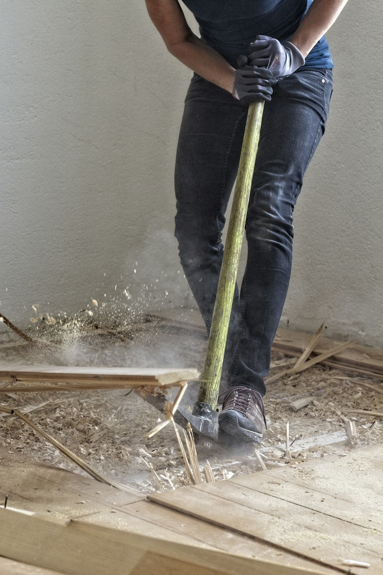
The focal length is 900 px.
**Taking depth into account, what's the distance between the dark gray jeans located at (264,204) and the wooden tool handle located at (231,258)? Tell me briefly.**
It's about 0.6 ft.

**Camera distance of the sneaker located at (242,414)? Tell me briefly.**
I'd estimate 7.8 ft.

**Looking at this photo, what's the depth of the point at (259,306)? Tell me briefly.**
It's 8.2 ft away.

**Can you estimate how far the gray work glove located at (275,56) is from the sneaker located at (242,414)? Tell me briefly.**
They're about 3.2 ft apart.

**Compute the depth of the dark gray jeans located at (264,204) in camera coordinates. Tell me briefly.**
It's about 8.1 ft away.

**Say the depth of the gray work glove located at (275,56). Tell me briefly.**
Its depth is about 8.0 ft.

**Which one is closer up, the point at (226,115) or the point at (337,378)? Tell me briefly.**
The point at (226,115), it seems.

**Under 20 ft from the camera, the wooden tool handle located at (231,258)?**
yes

